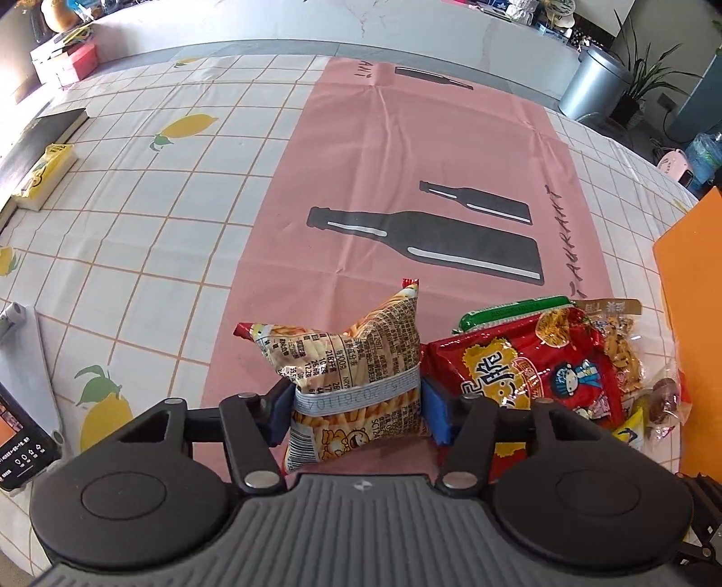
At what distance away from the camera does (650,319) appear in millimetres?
234

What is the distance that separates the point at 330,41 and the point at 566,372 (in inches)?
63.54

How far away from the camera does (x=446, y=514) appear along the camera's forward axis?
5.1 centimetres

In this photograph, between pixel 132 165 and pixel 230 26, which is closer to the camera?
pixel 132 165

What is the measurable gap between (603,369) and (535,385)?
50mm

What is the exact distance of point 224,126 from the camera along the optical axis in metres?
0.262

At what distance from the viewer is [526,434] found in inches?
3.45

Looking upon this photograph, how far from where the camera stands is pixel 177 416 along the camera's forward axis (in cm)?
8.2

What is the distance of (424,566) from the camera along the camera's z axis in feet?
0.129

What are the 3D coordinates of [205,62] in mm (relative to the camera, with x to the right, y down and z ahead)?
(-206, -312, 321)

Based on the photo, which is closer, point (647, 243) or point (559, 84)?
point (647, 243)

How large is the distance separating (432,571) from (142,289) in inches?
8.67

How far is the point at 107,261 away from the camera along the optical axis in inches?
7.53

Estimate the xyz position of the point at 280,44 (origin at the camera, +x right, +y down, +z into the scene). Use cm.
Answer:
(-36.4, -114.3, 114.2)

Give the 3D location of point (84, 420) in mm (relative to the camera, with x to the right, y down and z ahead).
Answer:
(-171, 72, 144)

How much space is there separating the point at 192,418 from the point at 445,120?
333 millimetres

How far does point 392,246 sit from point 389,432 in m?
0.128

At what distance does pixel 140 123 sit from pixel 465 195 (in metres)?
0.330

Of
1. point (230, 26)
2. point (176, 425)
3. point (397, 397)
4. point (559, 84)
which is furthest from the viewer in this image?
point (559, 84)

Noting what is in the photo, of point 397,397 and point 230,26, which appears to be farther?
point 230,26

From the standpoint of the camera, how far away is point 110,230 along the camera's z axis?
20.2 centimetres

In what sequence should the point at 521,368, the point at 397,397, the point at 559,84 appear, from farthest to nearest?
the point at 559,84 > the point at 521,368 > the point at 397,397

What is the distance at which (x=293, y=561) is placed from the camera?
0.130 feet
